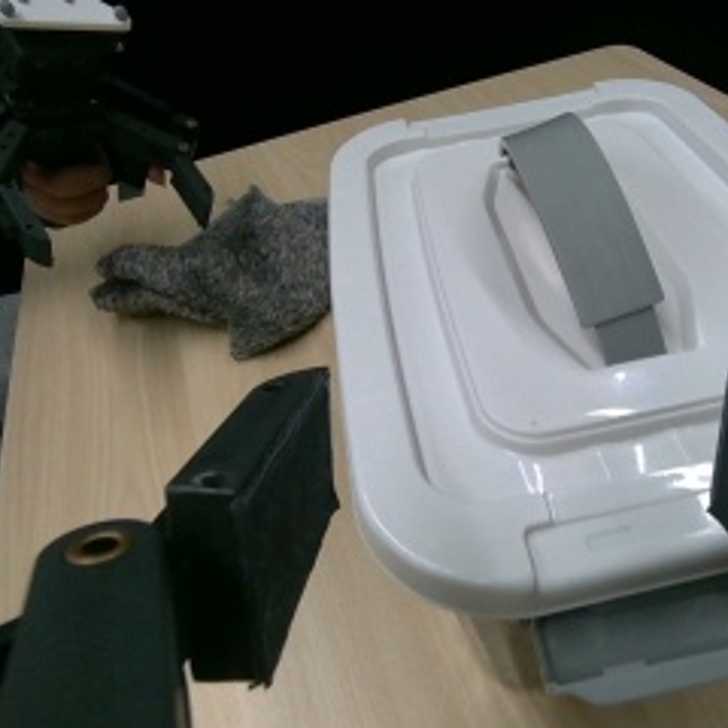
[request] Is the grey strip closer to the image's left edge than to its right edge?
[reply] No.
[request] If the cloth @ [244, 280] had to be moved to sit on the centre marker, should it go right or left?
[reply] Right.
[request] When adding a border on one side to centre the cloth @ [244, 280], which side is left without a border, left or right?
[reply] Right.
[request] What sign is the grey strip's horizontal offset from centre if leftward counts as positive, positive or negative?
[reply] Negative.
